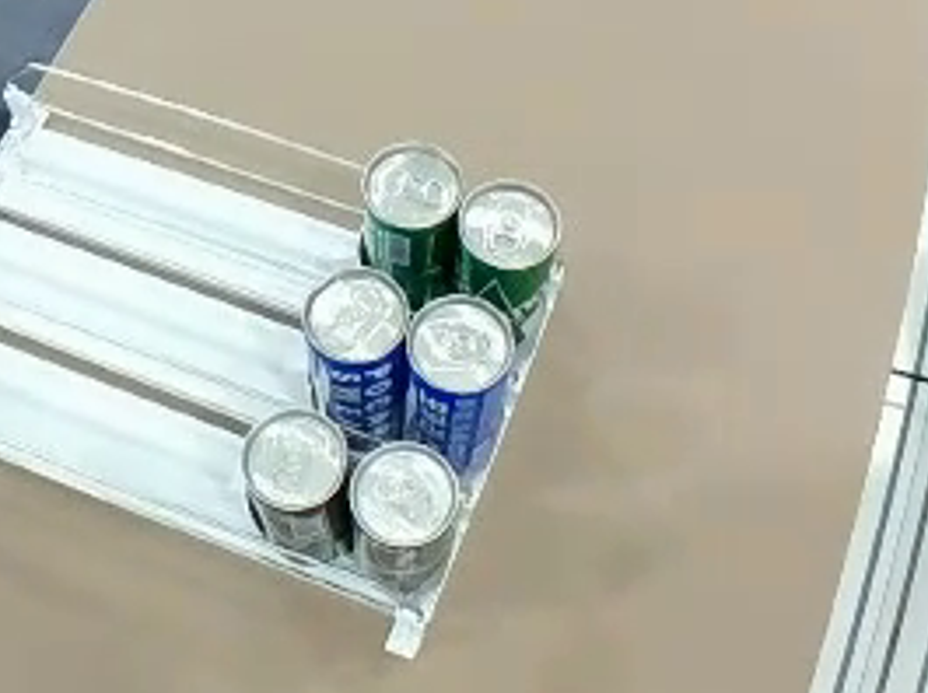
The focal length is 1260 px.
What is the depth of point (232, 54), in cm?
83.4
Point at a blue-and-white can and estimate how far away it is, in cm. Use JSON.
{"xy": [460, 337], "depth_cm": 59.6}
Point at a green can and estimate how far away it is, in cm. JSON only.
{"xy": [414, 187], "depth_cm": 63.0}
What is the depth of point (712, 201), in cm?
77.7
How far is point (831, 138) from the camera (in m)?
0.79
